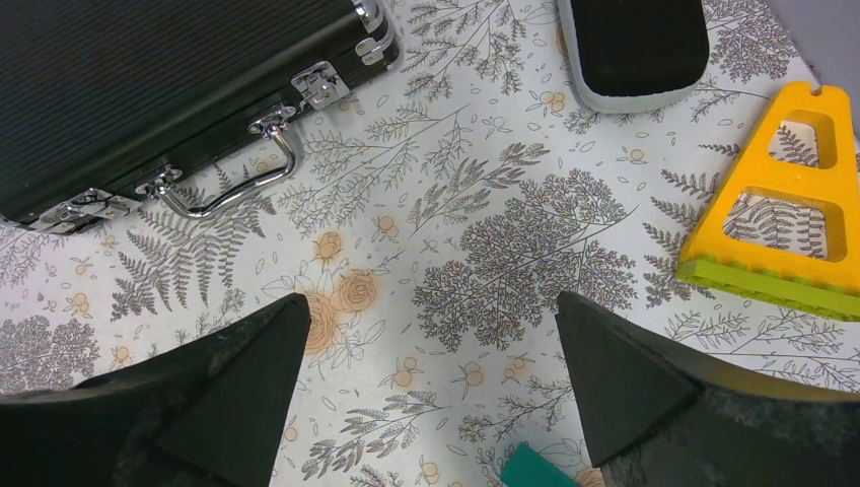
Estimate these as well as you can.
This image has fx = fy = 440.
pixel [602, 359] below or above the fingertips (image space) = below
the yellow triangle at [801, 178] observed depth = 0.255 m
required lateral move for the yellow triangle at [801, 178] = right
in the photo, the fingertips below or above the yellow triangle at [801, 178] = below
